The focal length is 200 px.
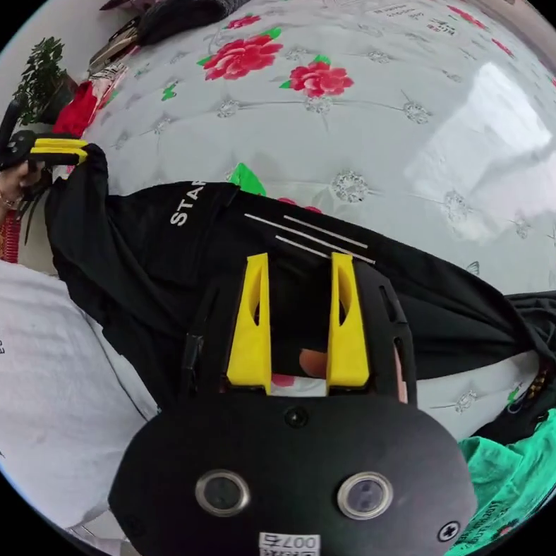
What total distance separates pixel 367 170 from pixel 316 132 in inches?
3.02

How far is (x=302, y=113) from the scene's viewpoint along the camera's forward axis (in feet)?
0.628

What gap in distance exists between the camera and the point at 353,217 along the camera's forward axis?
185 mm

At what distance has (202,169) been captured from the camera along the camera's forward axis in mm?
224

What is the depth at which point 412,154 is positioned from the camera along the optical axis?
0.538 feet

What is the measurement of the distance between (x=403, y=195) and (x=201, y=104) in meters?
0.326

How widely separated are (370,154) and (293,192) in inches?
3.88

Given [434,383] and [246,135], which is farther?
[246,135]

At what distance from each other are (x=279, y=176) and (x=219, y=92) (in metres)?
0.201

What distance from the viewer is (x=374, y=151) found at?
0.574 ft

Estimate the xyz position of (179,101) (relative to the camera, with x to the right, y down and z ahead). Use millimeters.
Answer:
(-181, -304, 238)

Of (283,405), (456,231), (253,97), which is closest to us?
(283,405)

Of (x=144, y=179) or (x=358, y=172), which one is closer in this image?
(x=358, y=172)

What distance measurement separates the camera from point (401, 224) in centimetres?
17.4

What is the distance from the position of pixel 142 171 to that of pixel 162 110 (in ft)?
0.432

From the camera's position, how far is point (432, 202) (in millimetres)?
163

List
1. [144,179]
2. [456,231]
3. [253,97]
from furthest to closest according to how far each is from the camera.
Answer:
[144,179] → [253,97] → [456,231]

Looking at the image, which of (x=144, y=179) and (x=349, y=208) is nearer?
(x=349, y=208)

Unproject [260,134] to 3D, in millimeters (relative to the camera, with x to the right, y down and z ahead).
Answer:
(-25, -177, 205)

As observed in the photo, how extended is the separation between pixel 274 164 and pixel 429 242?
0.192m

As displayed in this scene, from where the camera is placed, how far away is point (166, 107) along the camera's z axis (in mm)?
245

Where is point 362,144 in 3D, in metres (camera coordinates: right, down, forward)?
(0.094, -0.149, 0.178)

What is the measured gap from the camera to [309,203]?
0.639 ft
